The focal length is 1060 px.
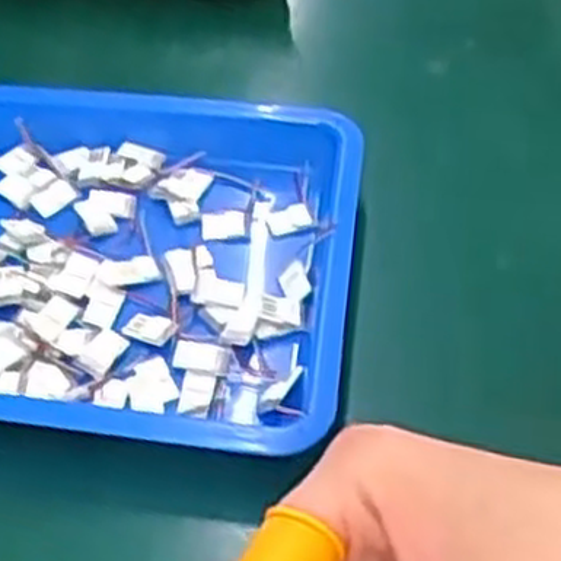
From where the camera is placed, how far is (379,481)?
9.25 inches

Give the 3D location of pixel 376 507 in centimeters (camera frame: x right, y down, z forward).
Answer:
(2.0, 4.8, 23.1)

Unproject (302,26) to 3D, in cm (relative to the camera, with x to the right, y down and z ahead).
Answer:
(1.1, -13.2, 54.6)

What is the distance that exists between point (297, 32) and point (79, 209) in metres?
0.17

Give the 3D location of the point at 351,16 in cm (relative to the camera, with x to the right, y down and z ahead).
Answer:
(3.7, -13.6, 54.3)

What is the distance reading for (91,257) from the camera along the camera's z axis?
1.399 feet

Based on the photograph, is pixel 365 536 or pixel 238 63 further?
pixel 238 63

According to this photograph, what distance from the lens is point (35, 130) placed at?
47.0cm

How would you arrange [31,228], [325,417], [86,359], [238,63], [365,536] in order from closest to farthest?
1. [365,536]
2. [325,417]
3. [86,359]
4. [31,228]
5. [238,63]

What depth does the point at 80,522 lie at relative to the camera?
351mm

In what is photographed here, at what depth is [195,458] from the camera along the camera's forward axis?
1.154 feet

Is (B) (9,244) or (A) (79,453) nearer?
(A) (79,453)

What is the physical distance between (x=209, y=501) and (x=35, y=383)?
0.265 ft

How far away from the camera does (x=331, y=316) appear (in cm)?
39.1

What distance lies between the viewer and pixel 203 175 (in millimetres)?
455

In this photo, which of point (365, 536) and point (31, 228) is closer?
point (365, 536)

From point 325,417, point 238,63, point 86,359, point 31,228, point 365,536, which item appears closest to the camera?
point 365,536

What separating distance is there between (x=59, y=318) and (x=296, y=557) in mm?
205

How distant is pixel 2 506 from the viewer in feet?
1.16

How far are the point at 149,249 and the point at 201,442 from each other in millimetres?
108

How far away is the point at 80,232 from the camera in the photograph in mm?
436

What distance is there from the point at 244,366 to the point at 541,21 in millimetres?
268

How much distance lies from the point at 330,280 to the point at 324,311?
0.01 metres
